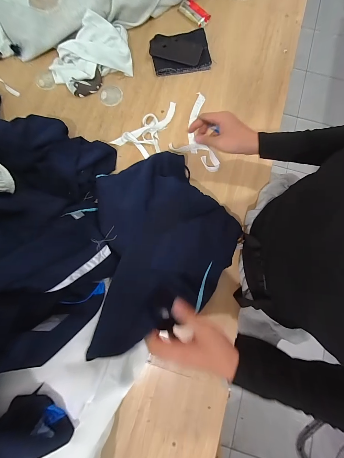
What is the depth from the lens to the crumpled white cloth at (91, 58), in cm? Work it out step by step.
Edge pixels: (88, 10), (88, 95)
Actual size across the view: about 24.5 cm
Apparent size = 95 - 10 = 85 px
Focal length: about 210 px
Distance = focal length * actual size / apparent size = 210 * 24.5 / 85 = 60.5 cm
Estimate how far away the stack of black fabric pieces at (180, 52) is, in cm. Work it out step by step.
Edge pixels: (149, 54), (208, 45)
Actual size across the view: about 17.7 cm
Apparent size = sqrt((208 - 149)^2 + (54 - 45)^2) = 60 px
Distance = focal length * actual size / apparent size = 210 * 17.7 / 60 = 62.0 cm
